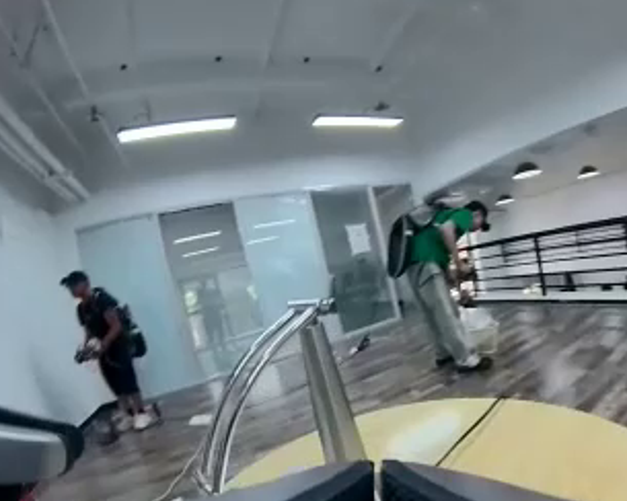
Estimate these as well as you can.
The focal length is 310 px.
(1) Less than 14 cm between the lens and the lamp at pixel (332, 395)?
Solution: no
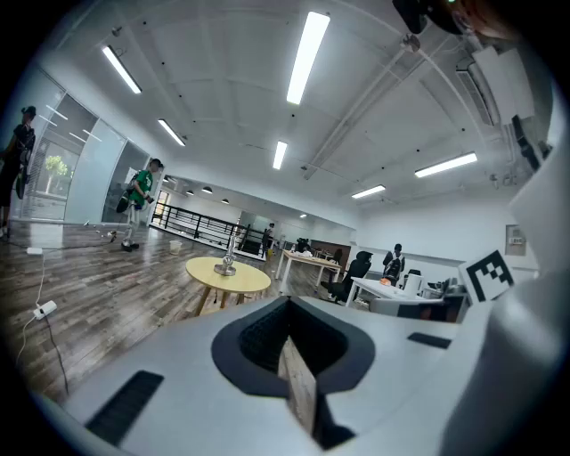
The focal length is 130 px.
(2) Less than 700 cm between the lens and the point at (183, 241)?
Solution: yes
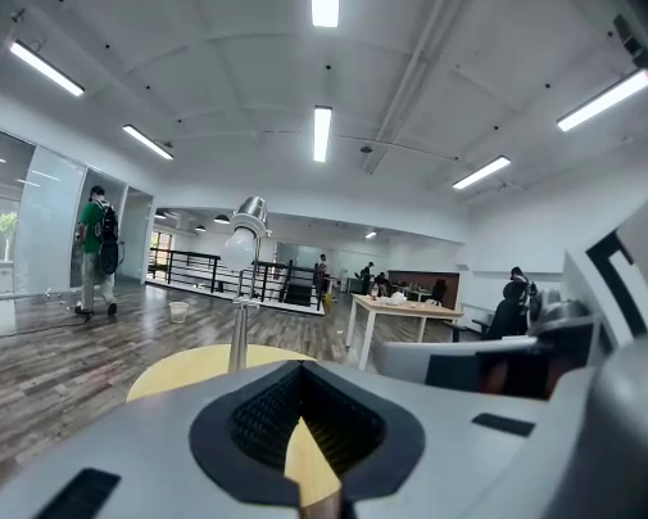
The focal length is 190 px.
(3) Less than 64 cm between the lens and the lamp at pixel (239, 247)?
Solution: yes
